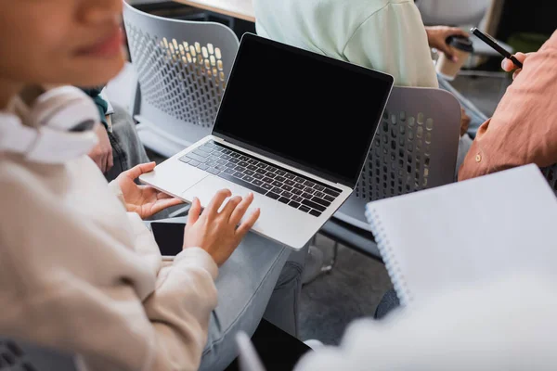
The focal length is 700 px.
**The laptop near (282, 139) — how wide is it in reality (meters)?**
0.299

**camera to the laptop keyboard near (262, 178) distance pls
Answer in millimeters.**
1185

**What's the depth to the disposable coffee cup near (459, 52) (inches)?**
63.4

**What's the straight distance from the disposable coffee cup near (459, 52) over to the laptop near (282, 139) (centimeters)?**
61.8

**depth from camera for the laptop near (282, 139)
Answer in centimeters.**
120.9

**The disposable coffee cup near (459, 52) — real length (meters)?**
0.109

